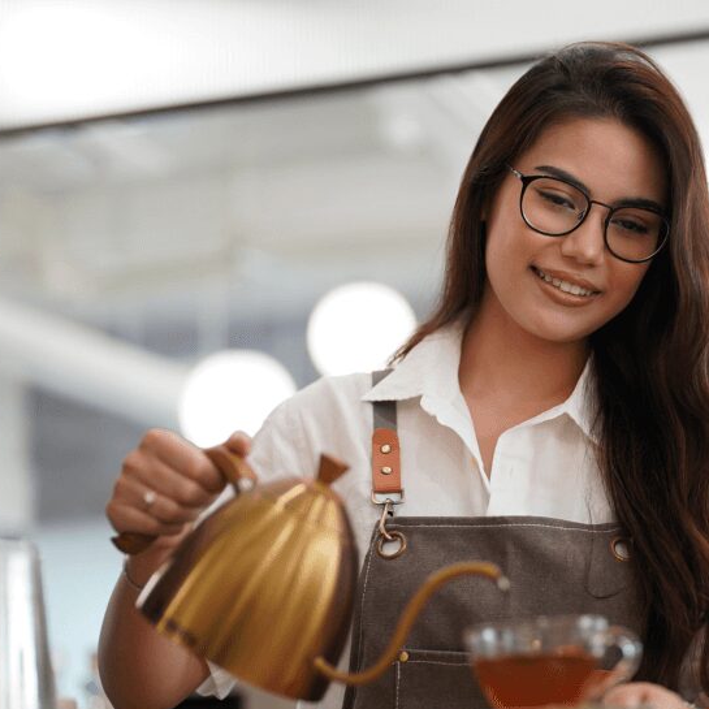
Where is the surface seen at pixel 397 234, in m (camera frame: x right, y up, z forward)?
(0.19, 0.53, 6.83)

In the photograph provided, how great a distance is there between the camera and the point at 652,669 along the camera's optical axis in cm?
159

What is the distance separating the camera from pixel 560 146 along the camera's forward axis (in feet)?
5.60

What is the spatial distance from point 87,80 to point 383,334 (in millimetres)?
1894

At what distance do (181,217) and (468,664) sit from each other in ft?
18.3

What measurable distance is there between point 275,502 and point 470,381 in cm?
73

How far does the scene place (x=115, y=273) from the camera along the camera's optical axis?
7095 mm

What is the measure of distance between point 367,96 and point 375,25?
6.70ft

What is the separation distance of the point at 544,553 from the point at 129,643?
431 mm

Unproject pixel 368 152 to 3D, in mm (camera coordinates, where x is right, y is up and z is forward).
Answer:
(60, 836, 6449)

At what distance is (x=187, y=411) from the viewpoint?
603 cm

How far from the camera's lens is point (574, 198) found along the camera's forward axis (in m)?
1.67

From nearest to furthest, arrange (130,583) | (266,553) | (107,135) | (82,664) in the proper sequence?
(266,553)
(130,583)
(107,135)
(82,664)

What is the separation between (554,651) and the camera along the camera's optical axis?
107cm

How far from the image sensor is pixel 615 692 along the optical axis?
1157 millimetres

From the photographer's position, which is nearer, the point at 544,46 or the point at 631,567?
the point at 631,567

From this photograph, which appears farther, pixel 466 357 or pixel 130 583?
pixel 466 357

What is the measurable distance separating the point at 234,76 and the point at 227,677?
8.25 ft

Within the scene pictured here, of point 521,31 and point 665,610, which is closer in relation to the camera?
point 665,610

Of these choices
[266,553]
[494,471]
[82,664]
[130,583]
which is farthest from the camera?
[82,664]

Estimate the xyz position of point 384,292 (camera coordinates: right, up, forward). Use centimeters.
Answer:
(11, 23, 566)

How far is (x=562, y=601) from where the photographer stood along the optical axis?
1.57 metres

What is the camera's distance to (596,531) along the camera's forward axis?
162 centimetres
